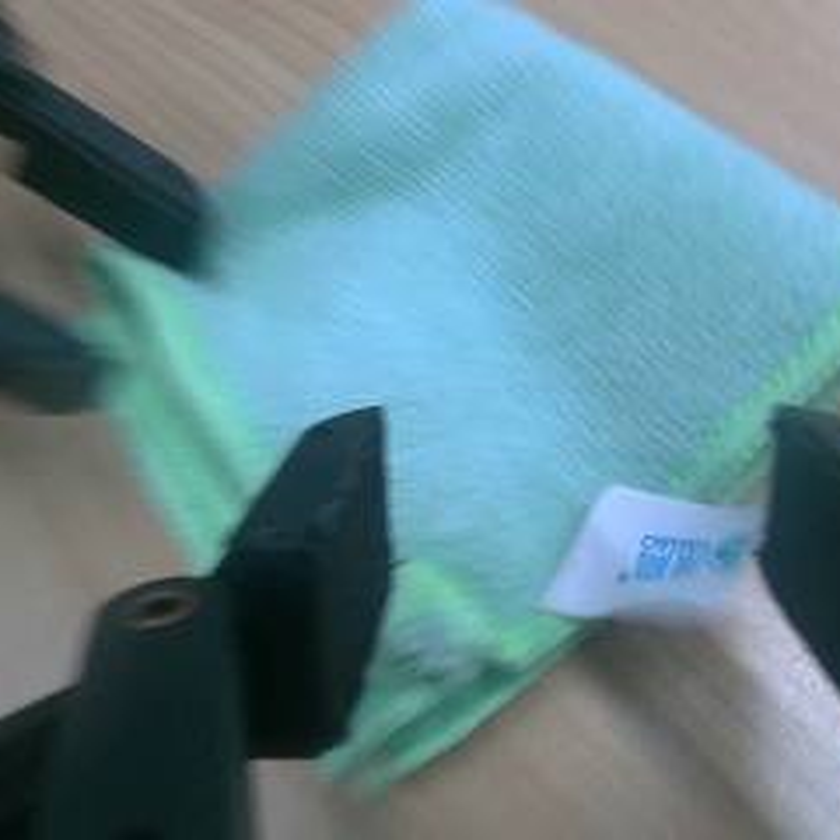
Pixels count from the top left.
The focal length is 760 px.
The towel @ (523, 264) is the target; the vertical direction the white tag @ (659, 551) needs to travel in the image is up.
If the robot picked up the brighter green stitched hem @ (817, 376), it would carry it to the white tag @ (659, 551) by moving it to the left in the frame.
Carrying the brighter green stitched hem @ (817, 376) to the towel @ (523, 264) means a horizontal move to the left in the frame.
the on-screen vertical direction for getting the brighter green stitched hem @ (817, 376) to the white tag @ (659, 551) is down
